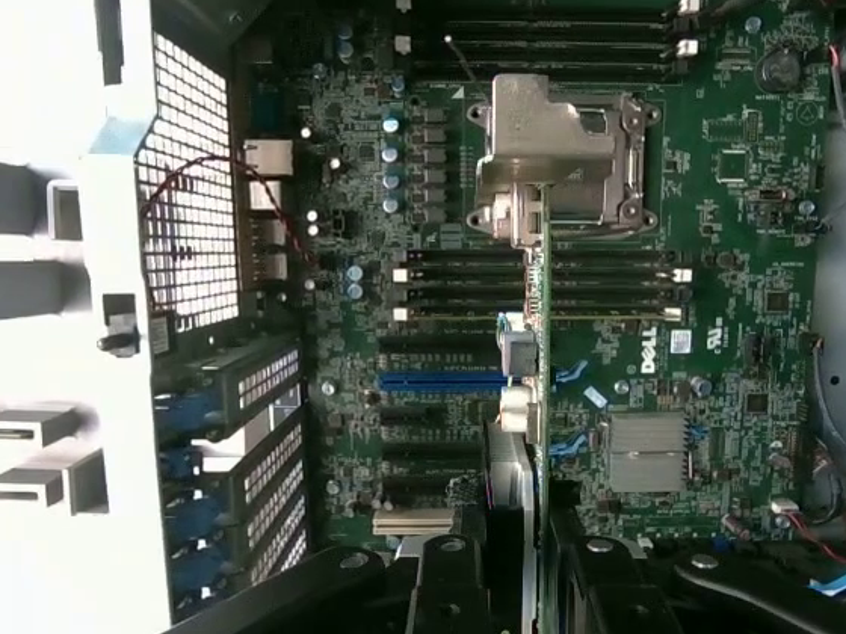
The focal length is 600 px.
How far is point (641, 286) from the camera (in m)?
0.325
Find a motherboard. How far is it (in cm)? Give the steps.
Position in the image: (676, 357)
Edges: (308, 270), (813, 270)
Size in pixels = 813 − 308 = 505 px
Real size ≈ 27.9 cm
Depth = focal length × real size ÷ size in pixels = 600 × 27.9 ÷ 505 = 33.1 cm
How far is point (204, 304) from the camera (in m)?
0.253
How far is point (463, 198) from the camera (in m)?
0.321
